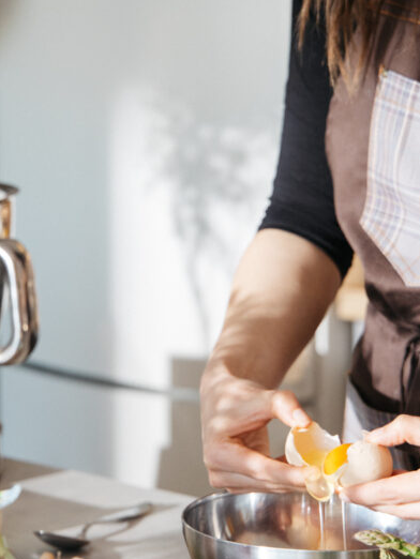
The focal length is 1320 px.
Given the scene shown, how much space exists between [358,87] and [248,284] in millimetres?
232

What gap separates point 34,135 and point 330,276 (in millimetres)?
1388

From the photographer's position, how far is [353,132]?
133 cm

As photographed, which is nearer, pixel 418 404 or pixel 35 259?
pixel 418 404

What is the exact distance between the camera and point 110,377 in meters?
2.62

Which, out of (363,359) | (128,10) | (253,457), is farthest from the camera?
(128,10)

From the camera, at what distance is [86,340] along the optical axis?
8.64 ft

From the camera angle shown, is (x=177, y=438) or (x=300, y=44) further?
(x=177, y=438)

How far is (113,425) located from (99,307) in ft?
0.77

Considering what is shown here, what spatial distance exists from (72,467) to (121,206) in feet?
1.84

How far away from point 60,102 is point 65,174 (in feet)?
0.47

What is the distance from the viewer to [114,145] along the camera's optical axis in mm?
2536

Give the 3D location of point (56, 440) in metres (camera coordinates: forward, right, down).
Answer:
(2.74, -0.31, 0.33)

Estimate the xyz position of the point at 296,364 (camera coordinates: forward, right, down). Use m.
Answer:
(2.41, 0.16, 0.15)

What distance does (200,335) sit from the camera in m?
2.48

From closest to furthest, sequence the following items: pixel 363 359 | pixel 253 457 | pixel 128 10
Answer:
1. pixel 253 457
2. pixel 363 359
3. pixel 128 10

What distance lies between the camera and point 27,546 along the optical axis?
126cm

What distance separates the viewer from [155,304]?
2.52 meters

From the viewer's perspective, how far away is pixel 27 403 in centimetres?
277

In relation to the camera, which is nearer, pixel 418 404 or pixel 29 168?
pixel 418 404

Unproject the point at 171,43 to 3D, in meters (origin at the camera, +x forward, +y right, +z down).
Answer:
(2.40, -0.07, -0.43)

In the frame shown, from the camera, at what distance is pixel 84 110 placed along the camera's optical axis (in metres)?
2.57

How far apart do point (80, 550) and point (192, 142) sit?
1.27 meters
